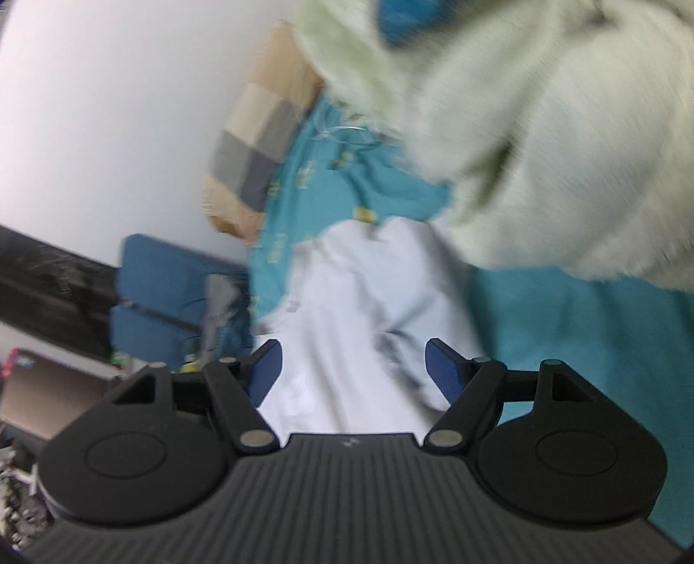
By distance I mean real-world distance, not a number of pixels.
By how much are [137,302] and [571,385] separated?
167.7 centimetres

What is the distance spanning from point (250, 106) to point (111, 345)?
1719mm

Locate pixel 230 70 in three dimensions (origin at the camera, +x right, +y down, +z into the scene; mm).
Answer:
(-438, -716, 938)

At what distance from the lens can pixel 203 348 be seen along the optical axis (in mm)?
1249

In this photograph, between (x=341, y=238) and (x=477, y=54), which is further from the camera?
(x=341, y=238)

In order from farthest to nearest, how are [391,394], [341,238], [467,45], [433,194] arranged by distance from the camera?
[341,238] > [433,194] > [391,394] > [467,45]

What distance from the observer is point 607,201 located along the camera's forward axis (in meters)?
0.073

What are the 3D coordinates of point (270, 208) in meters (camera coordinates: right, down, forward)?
(-0.230, -0.170, 0.869)

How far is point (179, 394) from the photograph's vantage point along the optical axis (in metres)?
0.079

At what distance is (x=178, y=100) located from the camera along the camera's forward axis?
3.107 feet

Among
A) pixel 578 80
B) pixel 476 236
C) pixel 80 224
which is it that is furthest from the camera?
pixel 80 224

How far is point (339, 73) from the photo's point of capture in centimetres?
24.1

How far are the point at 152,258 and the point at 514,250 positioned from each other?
1.491 m

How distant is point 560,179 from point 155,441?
0.121 m

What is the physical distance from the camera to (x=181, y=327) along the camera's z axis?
1.407m

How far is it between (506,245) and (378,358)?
0.635ft

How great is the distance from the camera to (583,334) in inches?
6.64

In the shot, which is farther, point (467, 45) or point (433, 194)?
point (433, 194)

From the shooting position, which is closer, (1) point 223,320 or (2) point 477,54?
(2) point 477,54

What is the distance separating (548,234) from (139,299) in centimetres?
165.1

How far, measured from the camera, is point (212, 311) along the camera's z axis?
3.987ft

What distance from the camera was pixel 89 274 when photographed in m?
1.317

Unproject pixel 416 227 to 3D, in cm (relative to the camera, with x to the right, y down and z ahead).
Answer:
(5.9, -4.0, 29.4)
